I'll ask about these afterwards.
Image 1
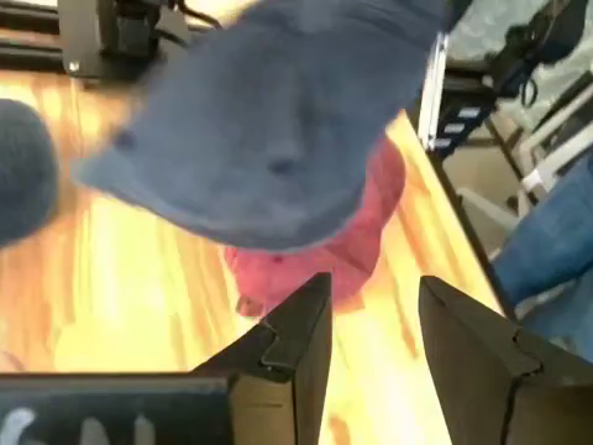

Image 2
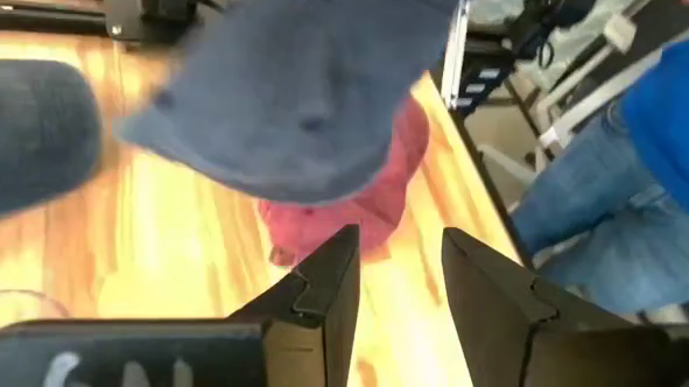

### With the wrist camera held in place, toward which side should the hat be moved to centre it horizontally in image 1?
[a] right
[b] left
[a] right

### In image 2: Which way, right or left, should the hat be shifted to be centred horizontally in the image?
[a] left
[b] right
[b] right

